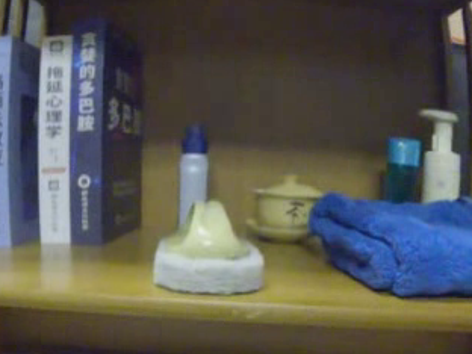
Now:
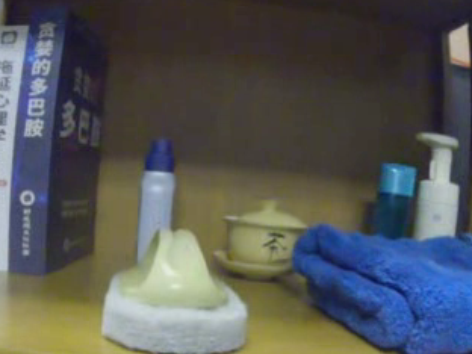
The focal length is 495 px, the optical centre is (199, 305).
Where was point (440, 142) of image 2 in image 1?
[440, 117]
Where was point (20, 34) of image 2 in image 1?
[65, 43]
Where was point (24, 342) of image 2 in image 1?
[91, 290]
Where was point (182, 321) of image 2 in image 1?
[213, 268]
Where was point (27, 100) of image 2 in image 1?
[78, 100]
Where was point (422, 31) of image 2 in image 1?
[424, 14]
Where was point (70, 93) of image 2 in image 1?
[113, 91]
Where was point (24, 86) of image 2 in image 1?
[74, 88]
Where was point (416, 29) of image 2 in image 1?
[419, 13]
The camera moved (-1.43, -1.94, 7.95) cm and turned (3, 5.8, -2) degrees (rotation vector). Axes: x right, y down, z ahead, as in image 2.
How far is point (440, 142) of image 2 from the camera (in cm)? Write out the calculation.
Same point in image 1: (440, 117)
Lens distortion: too large to triangulate
Depth by eye ~ 44.9 cm
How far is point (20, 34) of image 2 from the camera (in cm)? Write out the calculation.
Same point in image 1: (65, 43)
Lens distortion: too large to triangulate
Depth by eye ~ 36.3 cm
